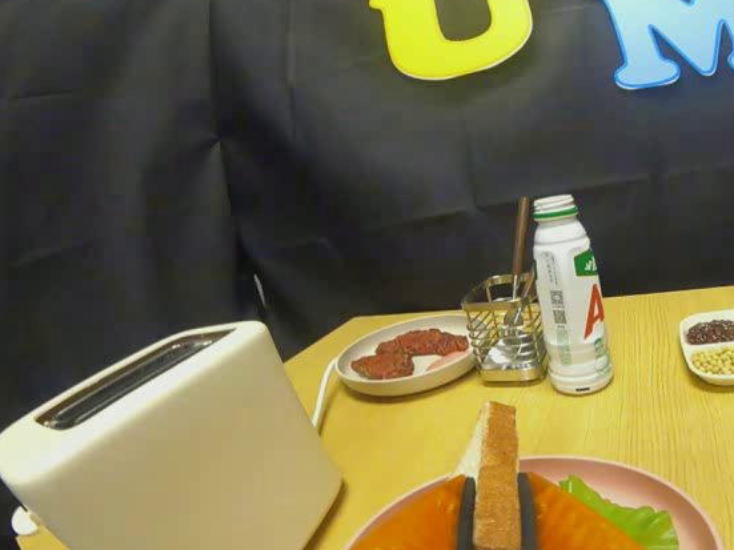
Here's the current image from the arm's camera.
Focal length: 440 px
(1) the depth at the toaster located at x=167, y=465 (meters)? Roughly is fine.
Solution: 0.19 meters
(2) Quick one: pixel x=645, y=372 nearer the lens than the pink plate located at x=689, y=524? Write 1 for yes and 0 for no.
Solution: 0
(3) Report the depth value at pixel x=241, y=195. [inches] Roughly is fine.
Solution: 40 inches
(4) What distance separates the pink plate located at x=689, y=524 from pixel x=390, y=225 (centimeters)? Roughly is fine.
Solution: 74 centimeters
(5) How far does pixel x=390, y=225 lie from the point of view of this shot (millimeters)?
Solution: 828 millimeters
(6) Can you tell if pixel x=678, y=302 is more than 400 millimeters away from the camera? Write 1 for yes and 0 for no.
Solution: 1
